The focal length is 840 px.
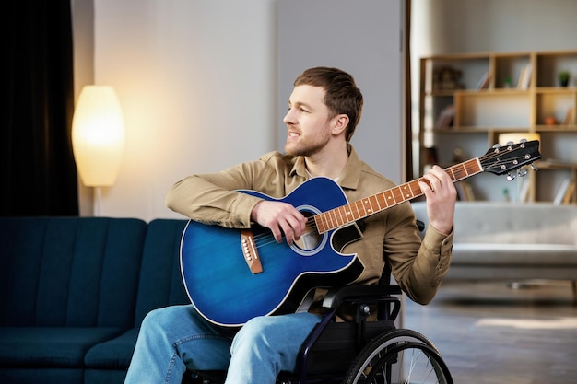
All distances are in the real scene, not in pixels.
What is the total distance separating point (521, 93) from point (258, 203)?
700 cm

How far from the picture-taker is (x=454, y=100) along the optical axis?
8672mm

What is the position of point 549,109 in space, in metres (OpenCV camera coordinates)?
(2.66, -0.84, 8.53)

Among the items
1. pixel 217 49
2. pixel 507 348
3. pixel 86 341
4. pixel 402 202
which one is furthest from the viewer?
pixel 507 348

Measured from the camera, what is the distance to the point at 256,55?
3557 mm

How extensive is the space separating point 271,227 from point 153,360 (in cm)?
43

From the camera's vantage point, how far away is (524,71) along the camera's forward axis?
27.7 feet

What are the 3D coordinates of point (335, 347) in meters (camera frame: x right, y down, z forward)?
(0.11, 0.37, 2.01)

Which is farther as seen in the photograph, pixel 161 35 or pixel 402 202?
pixel 161 35

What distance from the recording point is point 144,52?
3.67 m

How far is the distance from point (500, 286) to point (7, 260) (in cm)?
527

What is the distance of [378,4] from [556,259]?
3478 millimetres

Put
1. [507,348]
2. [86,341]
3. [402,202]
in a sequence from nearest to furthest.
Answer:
[402,202] < [86,341] < [507,348]

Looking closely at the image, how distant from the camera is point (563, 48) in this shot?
841 cm

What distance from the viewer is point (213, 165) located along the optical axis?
3.60m

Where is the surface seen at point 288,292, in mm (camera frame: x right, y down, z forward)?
(-1, 246, 2053)

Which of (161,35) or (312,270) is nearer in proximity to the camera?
(312,270)

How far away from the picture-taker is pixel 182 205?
2.21m

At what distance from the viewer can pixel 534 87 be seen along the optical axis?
836 centimetres

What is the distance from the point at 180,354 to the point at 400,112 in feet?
5.52

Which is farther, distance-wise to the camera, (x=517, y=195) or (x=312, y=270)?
(x=517, y=195)

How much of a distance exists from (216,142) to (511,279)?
3448 mm

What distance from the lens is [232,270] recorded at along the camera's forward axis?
2115mm
